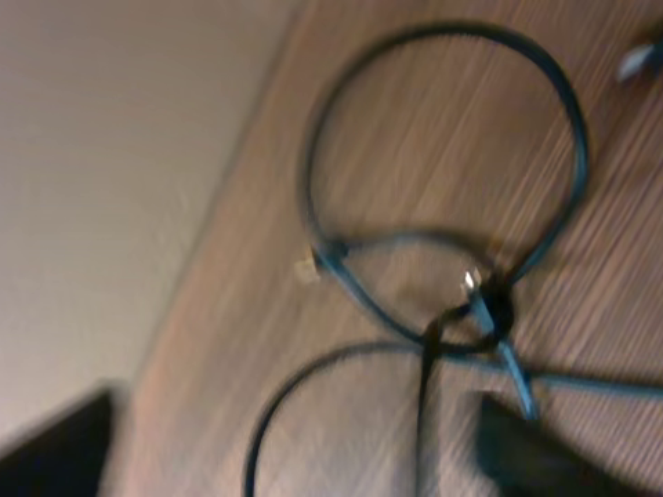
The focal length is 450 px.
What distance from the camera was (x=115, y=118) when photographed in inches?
11.84

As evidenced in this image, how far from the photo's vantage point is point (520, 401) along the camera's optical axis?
0.666 ft

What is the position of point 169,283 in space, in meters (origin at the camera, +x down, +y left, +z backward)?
(0.031, 0.141, -0.380)

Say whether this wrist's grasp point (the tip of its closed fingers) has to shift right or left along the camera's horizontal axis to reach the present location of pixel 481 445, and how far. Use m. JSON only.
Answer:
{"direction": "right", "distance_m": 0.036}

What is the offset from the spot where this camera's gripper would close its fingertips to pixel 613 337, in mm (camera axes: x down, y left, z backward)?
(2, -121, -94)

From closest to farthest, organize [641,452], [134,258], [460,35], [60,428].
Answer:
1. [60,428]
2. [641,452]
3. [460,35]
4. [134,258]

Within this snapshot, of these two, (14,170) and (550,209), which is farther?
(14,170)

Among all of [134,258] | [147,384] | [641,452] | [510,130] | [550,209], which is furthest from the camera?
[147,384]

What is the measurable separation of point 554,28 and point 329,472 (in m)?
0.266

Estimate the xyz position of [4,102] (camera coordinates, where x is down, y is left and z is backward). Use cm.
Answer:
(-8.8, 19.6, -25.4)

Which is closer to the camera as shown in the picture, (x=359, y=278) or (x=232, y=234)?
(x=359, y=278)

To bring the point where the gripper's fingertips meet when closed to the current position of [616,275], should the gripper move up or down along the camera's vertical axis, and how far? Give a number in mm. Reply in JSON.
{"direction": "up", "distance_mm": 23}

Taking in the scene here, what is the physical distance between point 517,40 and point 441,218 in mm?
104

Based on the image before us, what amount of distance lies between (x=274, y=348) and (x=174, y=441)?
0.399 ft

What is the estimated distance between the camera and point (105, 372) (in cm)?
36.7

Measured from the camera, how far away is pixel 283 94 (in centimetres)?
35.9

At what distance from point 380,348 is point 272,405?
3.43 inches

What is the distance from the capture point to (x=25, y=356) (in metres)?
0.315

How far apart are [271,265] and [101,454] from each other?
0.799ft

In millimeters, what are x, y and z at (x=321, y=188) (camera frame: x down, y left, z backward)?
(-41, 8, -308)

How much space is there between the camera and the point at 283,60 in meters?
0.368

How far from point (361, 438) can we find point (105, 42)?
290mm

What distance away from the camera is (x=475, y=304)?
225mm

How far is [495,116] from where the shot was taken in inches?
9.59

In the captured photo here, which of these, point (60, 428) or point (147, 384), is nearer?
point (60, 428)

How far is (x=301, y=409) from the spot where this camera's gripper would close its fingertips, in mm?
189

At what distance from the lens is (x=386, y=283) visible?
0.259 m
